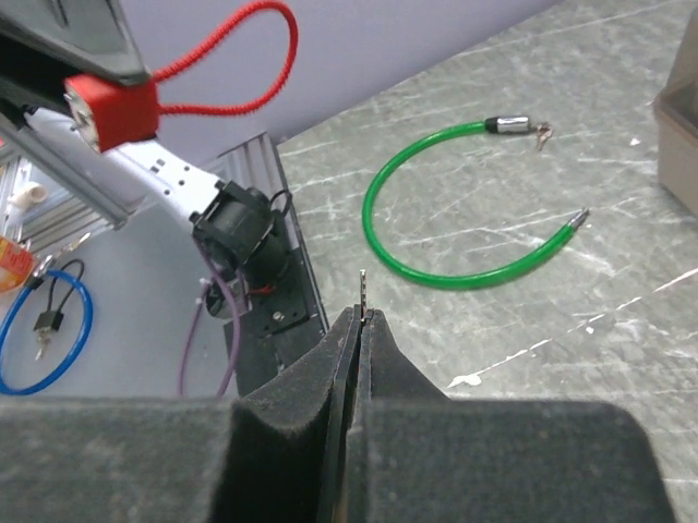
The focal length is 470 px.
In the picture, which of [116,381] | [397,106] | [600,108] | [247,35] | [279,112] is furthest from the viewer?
[279,112]

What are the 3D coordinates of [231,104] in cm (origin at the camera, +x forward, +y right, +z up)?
(77.1, -18.7, 25.3)

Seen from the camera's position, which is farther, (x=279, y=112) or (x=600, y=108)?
(x=279, y=112)

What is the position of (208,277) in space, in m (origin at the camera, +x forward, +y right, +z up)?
(0.691, -0.199, -0.022)

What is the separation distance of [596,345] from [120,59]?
44.9 cm

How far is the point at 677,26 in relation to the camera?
625 mm

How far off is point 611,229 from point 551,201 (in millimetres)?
77

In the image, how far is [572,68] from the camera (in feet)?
2.156

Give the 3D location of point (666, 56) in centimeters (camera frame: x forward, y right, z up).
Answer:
(60.6, 43.1, 27.9)

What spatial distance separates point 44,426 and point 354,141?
28.99 inches

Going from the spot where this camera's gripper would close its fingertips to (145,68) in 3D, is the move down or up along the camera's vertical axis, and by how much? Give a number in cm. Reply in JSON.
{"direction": "up", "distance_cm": 10.0}

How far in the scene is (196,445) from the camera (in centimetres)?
3.2

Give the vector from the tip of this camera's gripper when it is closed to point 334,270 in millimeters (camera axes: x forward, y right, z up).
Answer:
(470, -23, 6)

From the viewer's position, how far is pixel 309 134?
0.793 meters

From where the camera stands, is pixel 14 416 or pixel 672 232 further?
pixel 672 232

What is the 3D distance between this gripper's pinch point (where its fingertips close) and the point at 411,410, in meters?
0.117

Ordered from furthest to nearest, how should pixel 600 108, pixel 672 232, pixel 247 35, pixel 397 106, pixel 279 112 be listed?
pixel 279 112 > pixel 397 106 > pixel 247 35 > pixel 600 108 > pixel 672 232

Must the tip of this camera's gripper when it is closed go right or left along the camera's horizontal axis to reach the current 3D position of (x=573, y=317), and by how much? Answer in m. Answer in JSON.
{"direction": "right", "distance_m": 0.226}

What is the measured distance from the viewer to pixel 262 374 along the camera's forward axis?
22.38 inches

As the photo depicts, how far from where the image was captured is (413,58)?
0.792m

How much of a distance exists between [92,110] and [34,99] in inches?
2.26

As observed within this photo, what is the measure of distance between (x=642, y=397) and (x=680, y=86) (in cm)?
28.9

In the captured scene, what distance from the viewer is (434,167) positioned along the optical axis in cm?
65.1

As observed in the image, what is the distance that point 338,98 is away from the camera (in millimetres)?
815

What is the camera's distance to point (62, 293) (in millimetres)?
787

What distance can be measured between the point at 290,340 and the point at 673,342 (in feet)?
1.338

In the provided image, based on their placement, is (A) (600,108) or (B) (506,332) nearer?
(B) (506,332)
